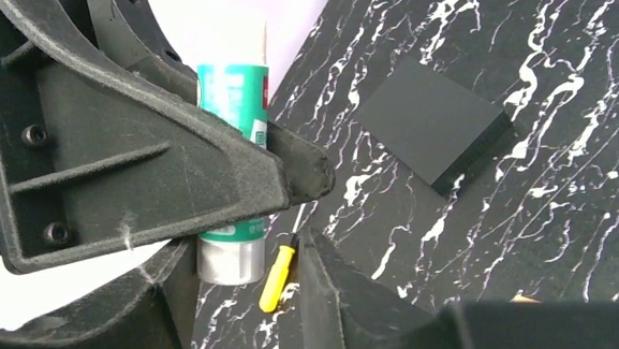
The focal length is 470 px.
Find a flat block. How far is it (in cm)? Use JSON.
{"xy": [431, 122], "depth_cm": 49.5}
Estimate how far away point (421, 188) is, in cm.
49.8
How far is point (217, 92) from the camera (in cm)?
12.2
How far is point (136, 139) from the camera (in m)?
0.127
